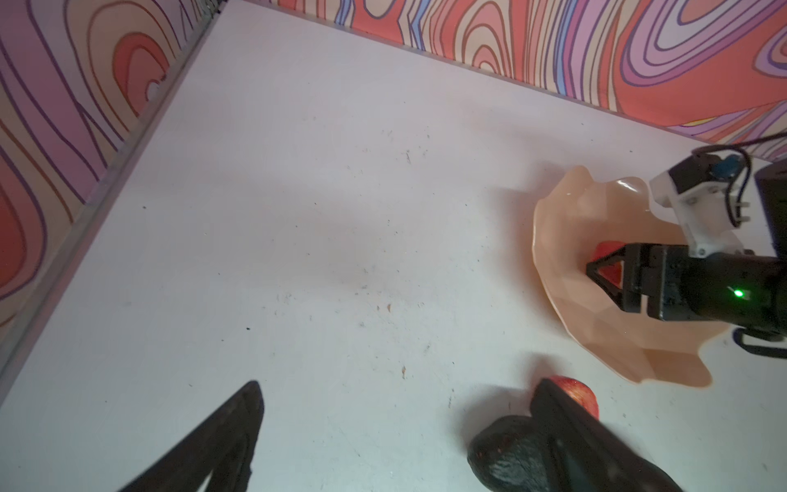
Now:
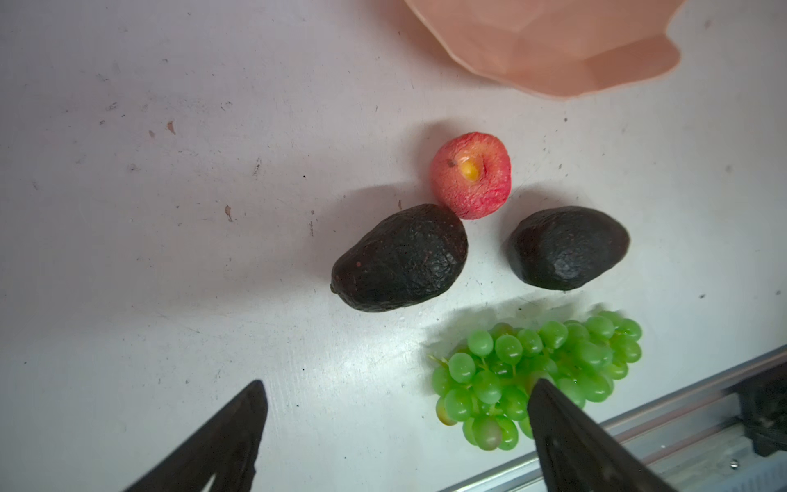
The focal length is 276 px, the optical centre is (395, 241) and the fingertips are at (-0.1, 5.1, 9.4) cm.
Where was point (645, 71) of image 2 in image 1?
[688, 380]
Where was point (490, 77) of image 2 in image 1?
[580, 340]
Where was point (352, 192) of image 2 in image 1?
[480, 385]
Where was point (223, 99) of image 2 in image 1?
[420, 300]
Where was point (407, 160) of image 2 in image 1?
[518, 374]
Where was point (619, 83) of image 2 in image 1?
[671, 381]
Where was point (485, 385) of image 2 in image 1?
out of view
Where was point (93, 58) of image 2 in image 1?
[364, 259]
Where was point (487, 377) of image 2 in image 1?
out of view
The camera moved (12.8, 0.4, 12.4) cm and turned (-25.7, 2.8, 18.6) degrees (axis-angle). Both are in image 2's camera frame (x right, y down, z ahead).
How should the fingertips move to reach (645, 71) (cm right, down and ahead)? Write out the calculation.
Same point in image 1: (688, 380)
Lens distortion: small, but non-square pixels can throw off triangulation
Depth by eye ≈ 18.5 cm
Right of the camera ≈ 16.9 cm
Down from the camera ≈ -10.7 cm
Offset = (right, down, depth) − fingertips = (16.9, -10.7, 18.5) − (-0.1, 5.1, 9.4) = (17.0, -15.8, 9.1) cm
Between the fingers? no
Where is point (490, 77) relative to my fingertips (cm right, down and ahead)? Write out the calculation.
Same point in image 1: (580, 340)
Lens distortion: small, but non-square pixels can throw off triangulation
Depth by eye ≈ 17.6 cm
Right of the camera ≈ 6.1 cm
Down from the camera ≈ -9.8 cm
Offset = (right, down, depth) − fingertips = (6.1, -9.8, 17.6) − (-0.1, 5.1, 9.4) = (6.2, -14.9, 8.2) cm
Between the fingers? no
